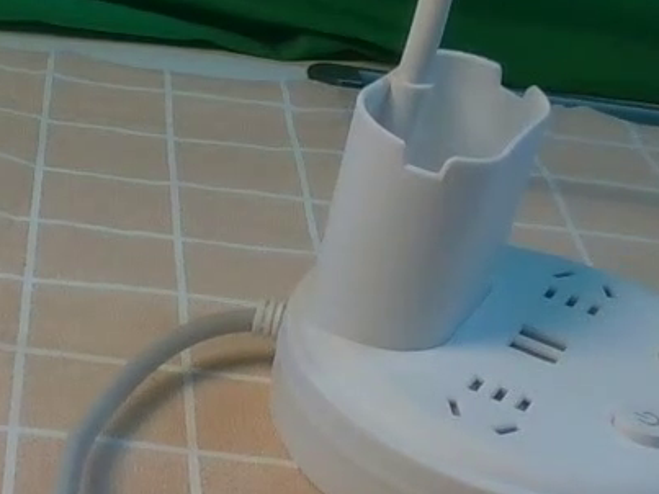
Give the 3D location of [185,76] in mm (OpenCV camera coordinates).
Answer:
(-60, -71, 618)

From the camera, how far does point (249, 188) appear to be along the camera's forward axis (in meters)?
0.537

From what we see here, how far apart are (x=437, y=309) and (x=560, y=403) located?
0.039 metres

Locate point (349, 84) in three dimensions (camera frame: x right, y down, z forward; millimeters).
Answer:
(7, -68, 639)

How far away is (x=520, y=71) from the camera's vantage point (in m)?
0.670

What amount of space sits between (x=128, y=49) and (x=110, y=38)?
0.014 m

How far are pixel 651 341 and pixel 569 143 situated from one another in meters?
0.203

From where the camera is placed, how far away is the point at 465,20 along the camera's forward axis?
0.662 meters

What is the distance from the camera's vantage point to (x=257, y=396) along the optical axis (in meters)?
0.422

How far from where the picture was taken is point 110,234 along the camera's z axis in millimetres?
487

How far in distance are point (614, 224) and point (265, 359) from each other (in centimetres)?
17.5

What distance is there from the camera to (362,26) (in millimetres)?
661

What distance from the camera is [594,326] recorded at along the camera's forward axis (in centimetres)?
43.0

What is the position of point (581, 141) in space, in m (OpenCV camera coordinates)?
(0.100, -0.042, 0.626)

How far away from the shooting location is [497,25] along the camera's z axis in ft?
2.176

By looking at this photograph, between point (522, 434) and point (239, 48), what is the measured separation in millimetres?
319

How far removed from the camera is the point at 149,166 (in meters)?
0.537
